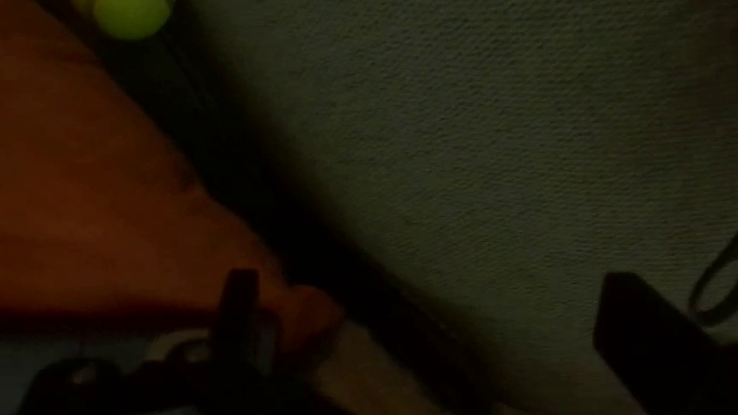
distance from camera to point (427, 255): 34.2 centimeters.
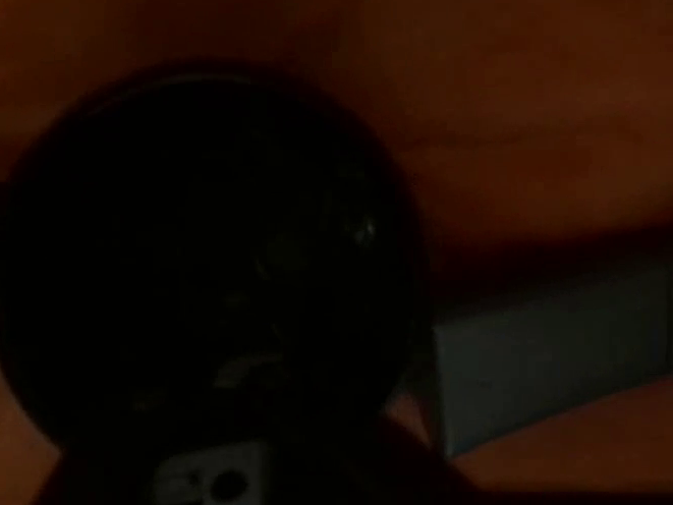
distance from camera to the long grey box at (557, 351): 21.8 centimeters.
